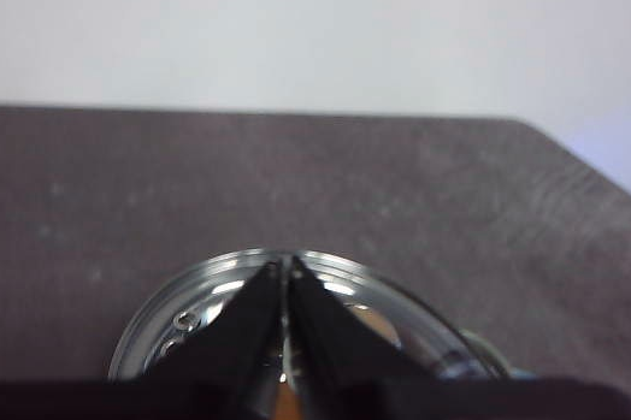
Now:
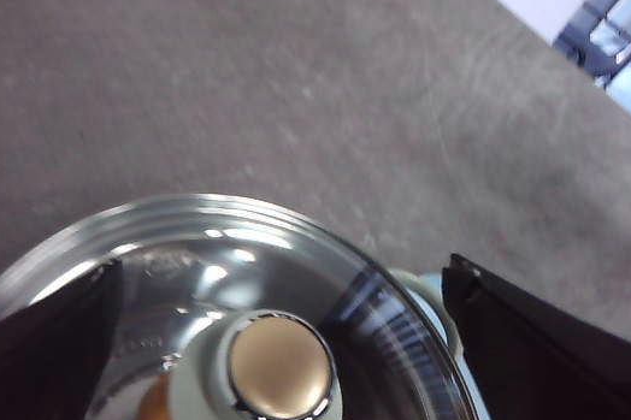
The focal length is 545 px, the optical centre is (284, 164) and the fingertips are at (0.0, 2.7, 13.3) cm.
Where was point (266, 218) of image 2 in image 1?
[351, 277]
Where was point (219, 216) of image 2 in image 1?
[313, 271]
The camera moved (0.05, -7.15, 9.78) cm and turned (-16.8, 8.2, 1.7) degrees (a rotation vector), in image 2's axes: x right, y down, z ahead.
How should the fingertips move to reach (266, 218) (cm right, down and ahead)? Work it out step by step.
Same point in image 1: (351, 277)
Lens distortion: small
Without the rotation = (351, 277) rotated by (16.8, -8.2, -1.7) degrees = (273, 114)
Disparity in y = 114 - 218 = -104 px
Pixels from centre = 114 - 164 = -50 px
Depth = (focal length * move down - pixels from centre * move ahead) / disparity = (545 * (-7.15) - (-50) * 9.78) / (-104) = (-3896.75 - (-489)) / (-104) = -3407.75 / (-104) = 32.8 cm
Right of the camera = (x - centre x) * depth / focal length = (266 - 284) * 32.8 / 545 = -1.1 cm
Down from the camera = (y - centre y) * depth / focal length = (218 - 164) * 32.8 / 545 = 3.2 cm
From the fingertips = (right, down, depth) - fingertips = (-1.1, 3.2, 32.8) - (0.0, 2.7, 13.3) = (-1.1, 0.5, 19.5) cm
Would closing now pinch that exact spot? no
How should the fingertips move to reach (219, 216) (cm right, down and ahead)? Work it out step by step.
Same point in image 1: (313, 271)
Lens distortion: small
Without the rotation = (313, 271) rotated by (16.8, -8.2, -1.7) degrees = (235, 110)
Disparity in y = 110 - 216 = -106 px
Pixels from centre = 110 - 164 = -54 px
Depth = (focal length * move down - pixels from centre * move ahead) / disparity = (545 * (-7.15) - (-54) * 9.78) / (-106) = (-3896.75 - (-528.12)) / (-106) = -3368.63 / (-106) = 31.8 cm
Right of the camera = (x - centre x) * depth / focal length = (219 - 284) * 31.8 / 545 = -3.8 cm
Down from the camera = (y - centre y) * depth / focal length = (216 - 164) * 31.8 / 545 = 3.0 cm
From the fingertips = (right, down, depth) - fingertips = (-3.8, 3.0, 31.8) - (0.0, 2.7, 13.3) = (-3.8, 0.3, 18.5) cm
Would closing now pinch that exact spot? no
